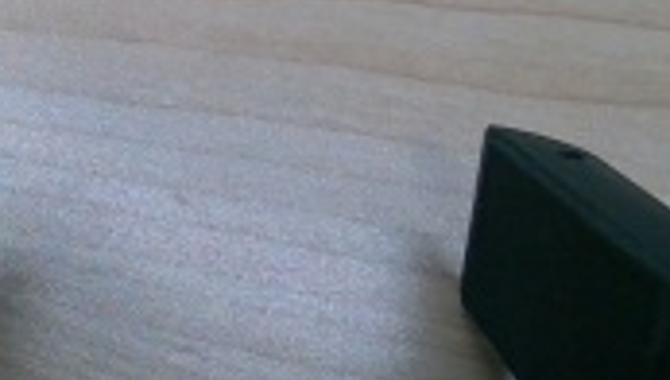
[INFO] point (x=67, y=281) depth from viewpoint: 4 in.
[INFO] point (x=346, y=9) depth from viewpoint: 5 in.
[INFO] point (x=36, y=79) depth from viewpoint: 5 in.
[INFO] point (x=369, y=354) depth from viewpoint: 4 in.
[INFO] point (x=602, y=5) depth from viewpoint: 6 in.
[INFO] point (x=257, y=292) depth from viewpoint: 4 in.
